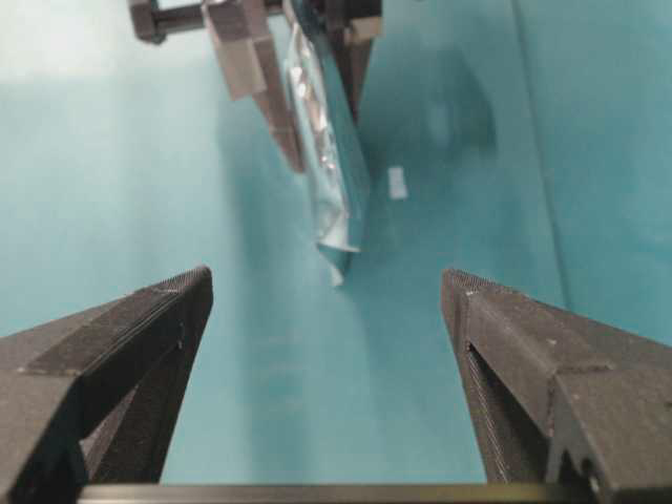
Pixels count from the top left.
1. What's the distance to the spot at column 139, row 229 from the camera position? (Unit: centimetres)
39.6 cm
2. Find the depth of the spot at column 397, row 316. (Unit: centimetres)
38.9 cm
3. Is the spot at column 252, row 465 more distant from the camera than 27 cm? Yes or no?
Yes
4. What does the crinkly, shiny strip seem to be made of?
Thin plastic or foil
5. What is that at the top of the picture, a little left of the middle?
It looks like another gripper with dark fingers, with a shiny, crinkled strip between them.
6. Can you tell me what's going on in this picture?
Two dark, ridged gripper fingers reach in from the bottom over a blue-green surface, while a shiny, crinkled strip is held by what looks like another gripper at the top.
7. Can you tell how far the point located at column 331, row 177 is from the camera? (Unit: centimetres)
28.3 cm
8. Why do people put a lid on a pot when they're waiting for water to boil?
The lid traps heat and steam, so the water boils sooner.
